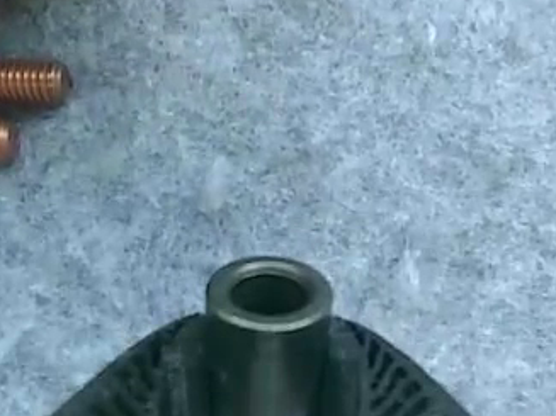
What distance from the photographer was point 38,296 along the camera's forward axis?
16.9cm

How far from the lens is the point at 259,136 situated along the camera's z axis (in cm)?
16.3

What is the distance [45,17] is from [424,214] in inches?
3.62

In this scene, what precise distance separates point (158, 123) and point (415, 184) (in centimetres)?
5.6

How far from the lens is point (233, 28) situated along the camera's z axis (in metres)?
0.17

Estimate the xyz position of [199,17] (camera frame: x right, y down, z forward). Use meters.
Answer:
(-0.017, -0.041, 0.167)

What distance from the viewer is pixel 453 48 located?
0.16 m

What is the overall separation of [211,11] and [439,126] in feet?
0.18

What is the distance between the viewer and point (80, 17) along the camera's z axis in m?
0.17

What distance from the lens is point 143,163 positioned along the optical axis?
167mm

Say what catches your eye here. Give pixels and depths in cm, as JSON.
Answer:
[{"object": "black sleeve", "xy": [260, 337], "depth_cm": 10.7}]

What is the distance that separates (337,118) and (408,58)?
0.02m

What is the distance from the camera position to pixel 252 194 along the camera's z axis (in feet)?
0.53

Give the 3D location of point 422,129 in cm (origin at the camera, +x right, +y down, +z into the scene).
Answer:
(3.0, -1.6, 15.8)

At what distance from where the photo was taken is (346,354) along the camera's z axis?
0.11 meters
